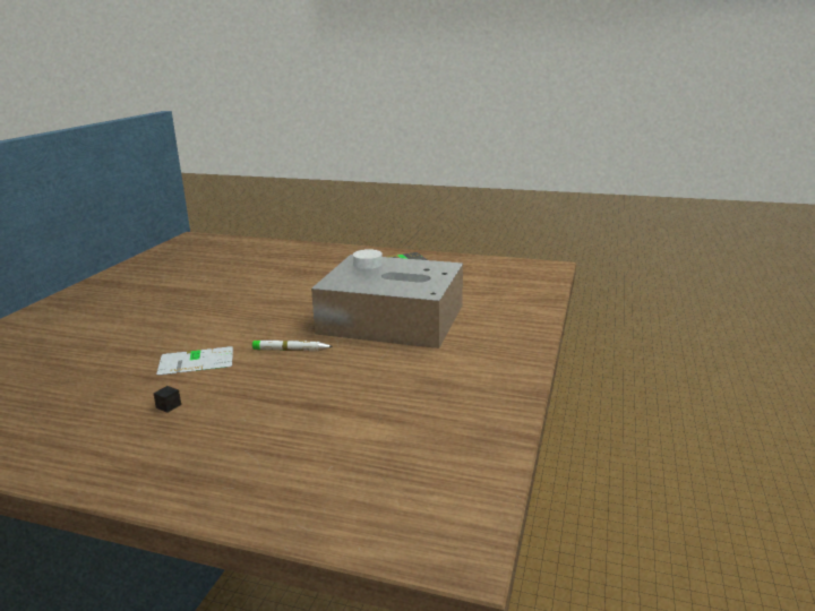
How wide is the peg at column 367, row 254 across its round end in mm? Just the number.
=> 41
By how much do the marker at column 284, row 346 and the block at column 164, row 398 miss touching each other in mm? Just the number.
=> 132
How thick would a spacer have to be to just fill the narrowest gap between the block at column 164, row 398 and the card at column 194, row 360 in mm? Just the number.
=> 63
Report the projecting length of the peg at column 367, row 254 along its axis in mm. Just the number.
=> 15
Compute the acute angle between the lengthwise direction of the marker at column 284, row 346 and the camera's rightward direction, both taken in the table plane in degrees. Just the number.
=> 5
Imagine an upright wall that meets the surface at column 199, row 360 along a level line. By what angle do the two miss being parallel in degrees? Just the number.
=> 90
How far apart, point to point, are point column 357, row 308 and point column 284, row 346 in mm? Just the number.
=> 102
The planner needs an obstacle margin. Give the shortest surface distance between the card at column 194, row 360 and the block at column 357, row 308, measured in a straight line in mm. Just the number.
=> 106
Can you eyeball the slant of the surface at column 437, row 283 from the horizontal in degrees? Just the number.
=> 0
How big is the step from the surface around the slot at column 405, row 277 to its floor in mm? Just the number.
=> 7
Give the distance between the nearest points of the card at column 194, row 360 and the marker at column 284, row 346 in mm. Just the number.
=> 25
